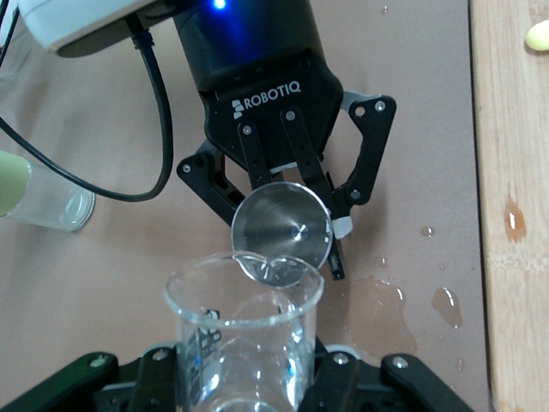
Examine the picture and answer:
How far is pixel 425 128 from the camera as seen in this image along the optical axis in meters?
0.275

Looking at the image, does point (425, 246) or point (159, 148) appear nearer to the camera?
point (425, 246)

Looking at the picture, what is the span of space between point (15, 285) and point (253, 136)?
48.0 cm

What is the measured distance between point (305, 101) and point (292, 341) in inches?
4.79

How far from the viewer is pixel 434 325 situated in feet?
0.768

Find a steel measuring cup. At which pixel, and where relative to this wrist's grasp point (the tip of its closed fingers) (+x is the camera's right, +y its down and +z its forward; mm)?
(282, 227), offset (14, -50, 6)

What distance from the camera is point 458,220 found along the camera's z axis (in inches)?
9.68

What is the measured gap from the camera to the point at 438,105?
276 millimetres

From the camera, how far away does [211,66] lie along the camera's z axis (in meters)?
0.167

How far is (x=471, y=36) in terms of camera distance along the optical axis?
282 mm

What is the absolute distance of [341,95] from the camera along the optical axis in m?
0.177

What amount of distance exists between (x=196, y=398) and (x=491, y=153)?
239 mm

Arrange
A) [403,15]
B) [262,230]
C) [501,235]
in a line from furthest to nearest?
[403,15], [501,235], [262,230]

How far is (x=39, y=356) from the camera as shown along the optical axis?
40.5cm

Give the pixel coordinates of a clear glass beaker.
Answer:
(244, 330)

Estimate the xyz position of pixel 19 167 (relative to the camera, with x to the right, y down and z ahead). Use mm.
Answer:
(-286, -44, 366)

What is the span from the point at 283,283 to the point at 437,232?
15.8 cm

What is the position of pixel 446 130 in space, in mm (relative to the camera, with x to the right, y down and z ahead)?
(138, -62, 267)

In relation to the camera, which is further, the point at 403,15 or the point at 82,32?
the point at 403,15
